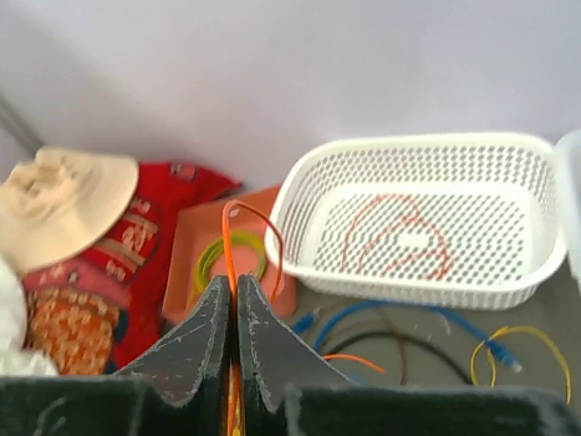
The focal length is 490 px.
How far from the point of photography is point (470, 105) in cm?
65.2

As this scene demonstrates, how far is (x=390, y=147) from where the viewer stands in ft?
2.372

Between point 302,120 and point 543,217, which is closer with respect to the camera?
point 543,217

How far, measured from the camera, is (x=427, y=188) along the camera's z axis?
0.737 m

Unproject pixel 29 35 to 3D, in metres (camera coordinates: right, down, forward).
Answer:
(-0.400, -0.280, 0.710)

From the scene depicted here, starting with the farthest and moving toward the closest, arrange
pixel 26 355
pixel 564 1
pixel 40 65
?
pixel 40 65 → pixel 26 355 → pixel 564 1

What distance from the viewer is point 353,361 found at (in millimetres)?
609

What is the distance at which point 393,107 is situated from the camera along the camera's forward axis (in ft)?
2.236

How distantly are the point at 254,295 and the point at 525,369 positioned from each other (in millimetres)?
516

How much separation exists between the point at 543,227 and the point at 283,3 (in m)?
0.421

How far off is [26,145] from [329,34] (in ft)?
2.040

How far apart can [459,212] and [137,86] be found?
51.6 cm

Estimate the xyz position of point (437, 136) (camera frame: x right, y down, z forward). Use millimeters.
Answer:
(202, -113, 695)

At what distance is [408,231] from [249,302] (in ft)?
2.019

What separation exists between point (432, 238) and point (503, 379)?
0.675 feet

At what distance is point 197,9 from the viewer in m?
0.624

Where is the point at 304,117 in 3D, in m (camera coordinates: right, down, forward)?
(0.019, -0.149, 0.729)

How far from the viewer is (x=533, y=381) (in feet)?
1.751

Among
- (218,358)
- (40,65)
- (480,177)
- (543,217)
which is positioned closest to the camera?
(218,358)

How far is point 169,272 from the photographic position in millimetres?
729

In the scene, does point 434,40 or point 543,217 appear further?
point 543,217

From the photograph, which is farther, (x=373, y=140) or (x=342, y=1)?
(x=373, y=140)

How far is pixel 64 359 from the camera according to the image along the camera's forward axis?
600 millimetres
